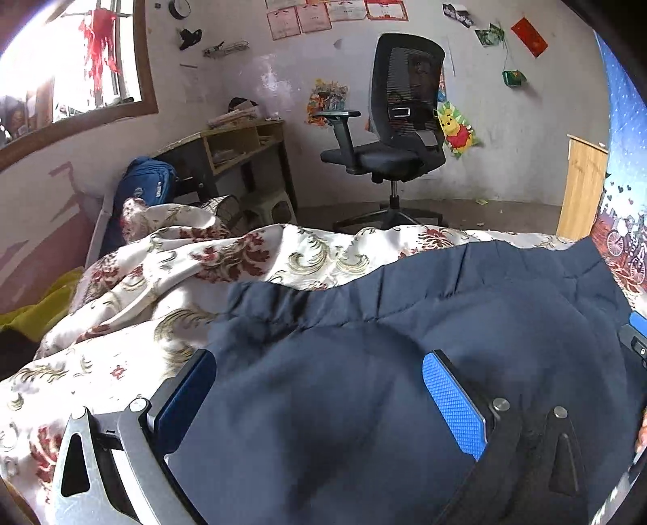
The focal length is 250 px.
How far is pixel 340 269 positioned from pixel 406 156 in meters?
0.694

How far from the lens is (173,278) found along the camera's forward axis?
30.0cm

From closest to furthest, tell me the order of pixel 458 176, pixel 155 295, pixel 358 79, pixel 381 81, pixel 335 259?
pixel 155 295
pixel 335 259
pixel 381 81
pixel 358 79
pixel 458 176

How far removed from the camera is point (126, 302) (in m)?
0.282

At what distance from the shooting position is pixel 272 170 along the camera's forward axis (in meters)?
1.709

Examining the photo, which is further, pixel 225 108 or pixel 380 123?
pixel 225 108

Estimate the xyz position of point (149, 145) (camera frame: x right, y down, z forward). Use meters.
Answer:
(-0.741, -0.584, 0.768)

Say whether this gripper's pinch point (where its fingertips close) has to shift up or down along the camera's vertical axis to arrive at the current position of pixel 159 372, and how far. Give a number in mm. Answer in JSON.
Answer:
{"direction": "down", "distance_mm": 62}

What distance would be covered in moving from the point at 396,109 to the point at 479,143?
3.909 feet

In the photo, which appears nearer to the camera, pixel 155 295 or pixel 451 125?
pixel 155 295

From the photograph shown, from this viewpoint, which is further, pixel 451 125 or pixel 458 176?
pixel 458 176

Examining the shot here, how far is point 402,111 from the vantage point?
72.2cm

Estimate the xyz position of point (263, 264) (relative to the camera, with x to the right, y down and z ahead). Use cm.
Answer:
(-9.8, -2.8, 42.2)

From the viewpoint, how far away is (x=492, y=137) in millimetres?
1305

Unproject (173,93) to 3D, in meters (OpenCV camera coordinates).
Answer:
(-0.767, -0.974, 0.843)

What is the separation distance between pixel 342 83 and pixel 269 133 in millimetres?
641

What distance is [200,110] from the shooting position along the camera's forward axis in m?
1.099

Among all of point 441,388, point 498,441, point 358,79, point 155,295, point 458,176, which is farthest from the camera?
point 458,176

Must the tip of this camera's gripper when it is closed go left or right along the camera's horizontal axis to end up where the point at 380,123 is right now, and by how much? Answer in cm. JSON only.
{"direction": "right", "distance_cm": 21.1}

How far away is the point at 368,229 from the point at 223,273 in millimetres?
268

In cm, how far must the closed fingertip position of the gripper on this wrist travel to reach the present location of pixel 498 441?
10.0

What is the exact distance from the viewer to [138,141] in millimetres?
698

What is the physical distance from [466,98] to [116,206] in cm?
208.0

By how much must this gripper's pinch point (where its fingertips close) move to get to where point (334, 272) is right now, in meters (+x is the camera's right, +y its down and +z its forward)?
(0.022, -0.047, 0.255)

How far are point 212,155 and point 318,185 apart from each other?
1.141 m

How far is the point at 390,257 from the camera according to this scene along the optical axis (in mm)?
389

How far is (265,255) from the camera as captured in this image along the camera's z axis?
433 millimetres
